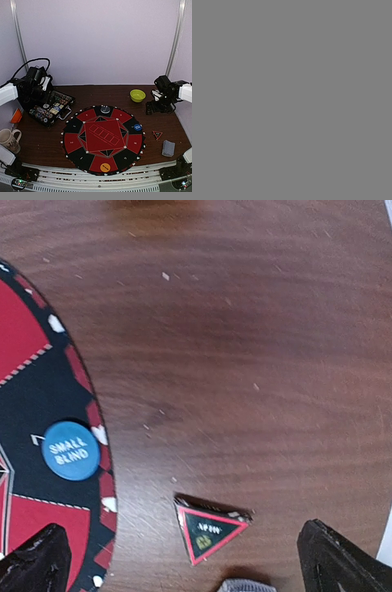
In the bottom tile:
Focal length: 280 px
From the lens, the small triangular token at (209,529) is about 211 millimetres away.
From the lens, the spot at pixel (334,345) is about 221 millimetres away.
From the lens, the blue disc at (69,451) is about 201 millimetres away.
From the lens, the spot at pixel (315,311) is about 218 millimetres away.
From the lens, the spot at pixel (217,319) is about 211 millimetres away.
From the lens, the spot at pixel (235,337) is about 213 millimetres away.
